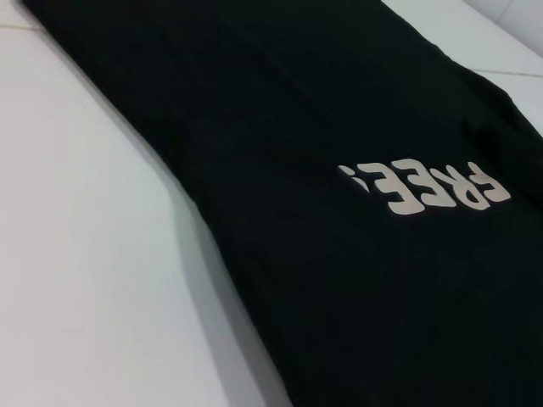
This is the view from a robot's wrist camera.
Query: I want to know how far the letters located at (x=426, y=183) is from the camera.
Result: 40.2 cm
